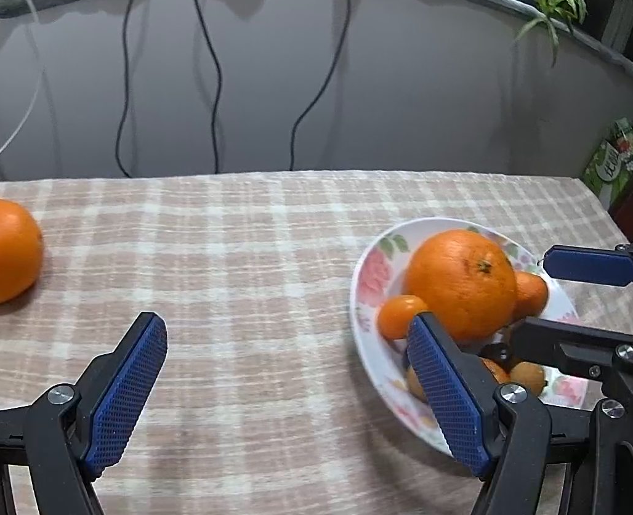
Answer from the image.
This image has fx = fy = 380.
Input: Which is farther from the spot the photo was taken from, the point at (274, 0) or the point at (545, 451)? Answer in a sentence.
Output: My answer is the point at (274, 0).
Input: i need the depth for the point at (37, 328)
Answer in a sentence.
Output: The depth is 18.1 centimeters.
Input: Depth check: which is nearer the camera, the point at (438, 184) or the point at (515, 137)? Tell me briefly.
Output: The point at (438, 184), I think.
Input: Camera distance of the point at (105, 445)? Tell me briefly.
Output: Somewhere near 6.7 centimeters.
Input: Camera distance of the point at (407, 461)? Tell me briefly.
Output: 18.2 centimeters from the camera.
